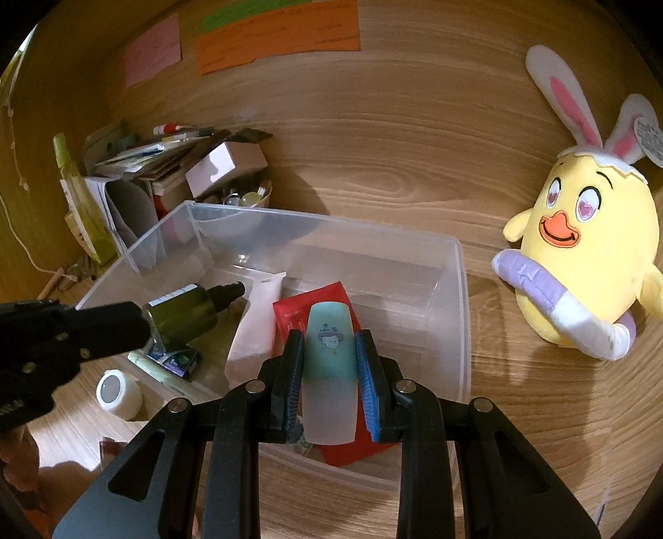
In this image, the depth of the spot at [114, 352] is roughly 3.4 inches.
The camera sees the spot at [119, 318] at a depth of 3.7 inches.
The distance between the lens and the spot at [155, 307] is 6.0 inches.
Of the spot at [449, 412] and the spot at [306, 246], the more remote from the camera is the spot at [306, 246].
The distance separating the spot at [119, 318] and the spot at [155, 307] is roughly 2.5 inches.
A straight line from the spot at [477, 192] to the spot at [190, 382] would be 13.2 inches long.
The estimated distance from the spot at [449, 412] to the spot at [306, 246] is 6.8 inches.
